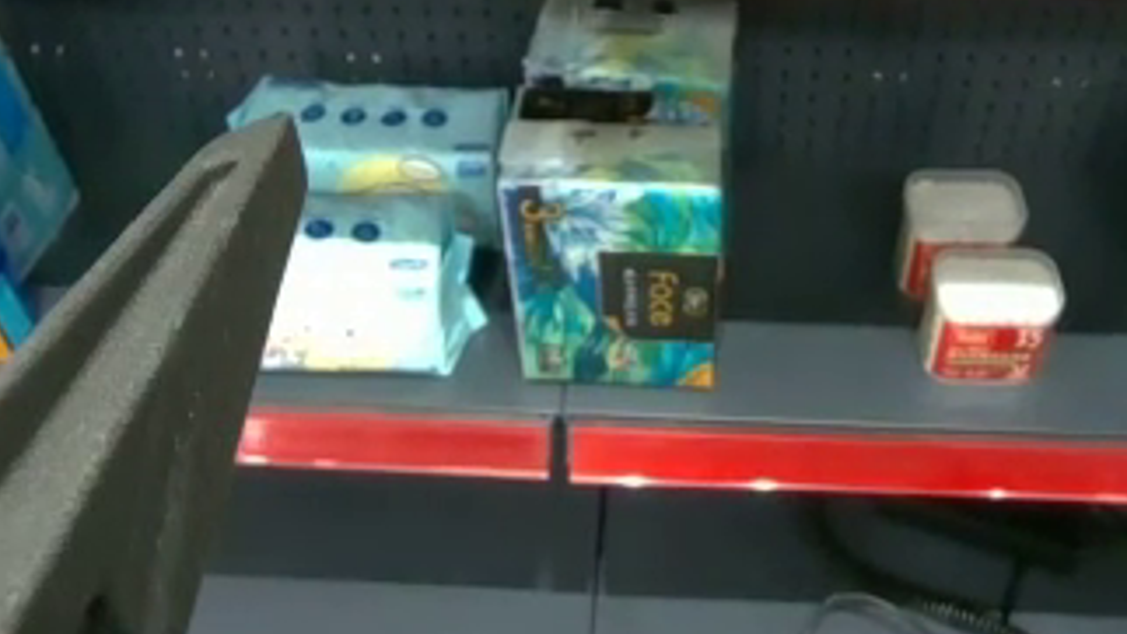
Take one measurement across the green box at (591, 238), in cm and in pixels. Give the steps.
Physical size ~ 13.0 cm
Edges: (505, 238), (722, 238)
Size in pixels = 722 - 505 = 217 px
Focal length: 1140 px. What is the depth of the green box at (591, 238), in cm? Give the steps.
Distance from the camera = focal length * physical size / size in pixels = 1140 * 13.0 / 217 = 68.3 cm
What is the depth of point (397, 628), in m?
1.012
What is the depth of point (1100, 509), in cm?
112.4
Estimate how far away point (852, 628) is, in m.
1.035
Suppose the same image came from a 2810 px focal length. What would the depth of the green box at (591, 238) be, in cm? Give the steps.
Distance from the camera = focal length * physical size / size in pixels = 2810 * 13.0 / 217 = 168.3 cm
